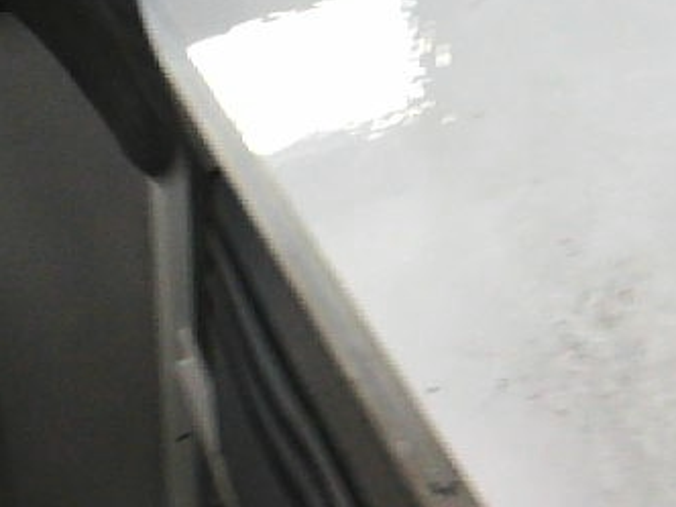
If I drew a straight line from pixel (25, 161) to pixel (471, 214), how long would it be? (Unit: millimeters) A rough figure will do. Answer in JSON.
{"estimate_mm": 672}
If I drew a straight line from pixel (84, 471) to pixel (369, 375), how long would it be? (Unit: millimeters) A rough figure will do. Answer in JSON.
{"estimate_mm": 898}
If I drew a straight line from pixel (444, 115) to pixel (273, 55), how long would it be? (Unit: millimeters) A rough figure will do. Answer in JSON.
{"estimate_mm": 166}
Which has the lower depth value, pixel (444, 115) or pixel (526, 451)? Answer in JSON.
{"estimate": "pixel (526, 451)"}
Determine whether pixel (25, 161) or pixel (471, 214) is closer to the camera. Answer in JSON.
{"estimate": "pixel (471, 214)"}
